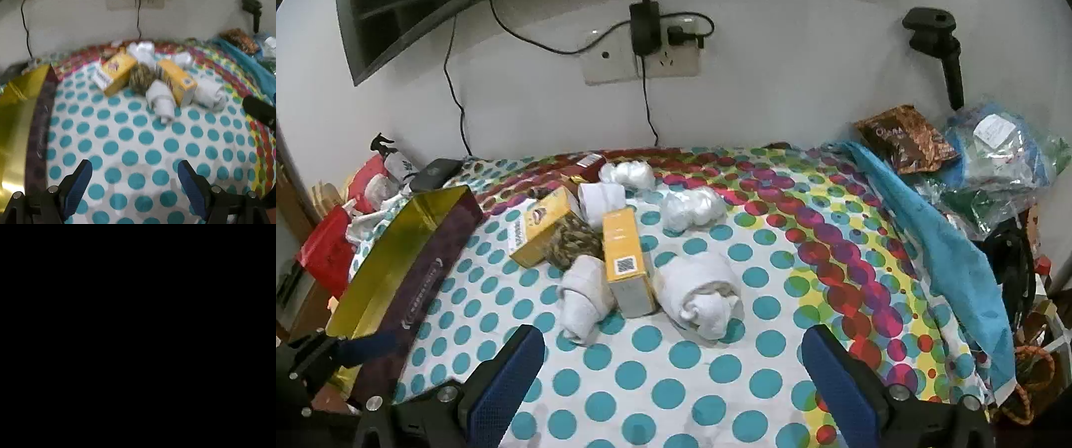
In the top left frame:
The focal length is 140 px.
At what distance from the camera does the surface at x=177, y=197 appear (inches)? 6
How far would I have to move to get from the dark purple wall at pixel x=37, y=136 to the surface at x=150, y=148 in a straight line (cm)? 18
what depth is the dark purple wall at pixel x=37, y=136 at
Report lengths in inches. 7
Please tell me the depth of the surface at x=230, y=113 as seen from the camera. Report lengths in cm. 24
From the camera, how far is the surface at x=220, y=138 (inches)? 8
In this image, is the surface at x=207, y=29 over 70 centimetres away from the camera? nope
